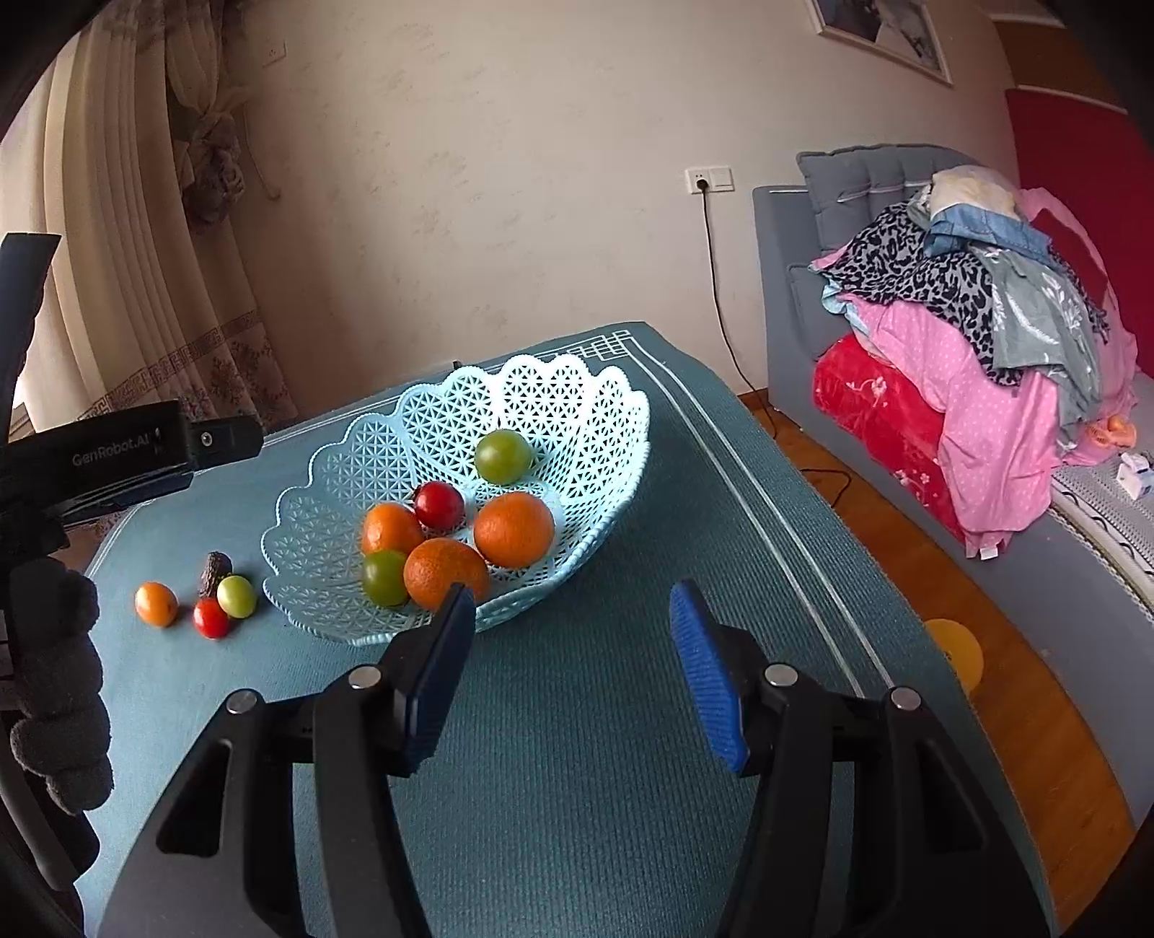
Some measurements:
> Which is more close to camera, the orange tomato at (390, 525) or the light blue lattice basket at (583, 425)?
the orange tomato
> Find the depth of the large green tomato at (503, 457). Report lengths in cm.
25.6 centimeters
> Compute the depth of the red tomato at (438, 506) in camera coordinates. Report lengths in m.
0.238 meters
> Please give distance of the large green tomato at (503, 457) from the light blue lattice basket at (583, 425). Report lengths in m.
0.051 meters
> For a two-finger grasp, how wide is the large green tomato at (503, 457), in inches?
1.3 inches
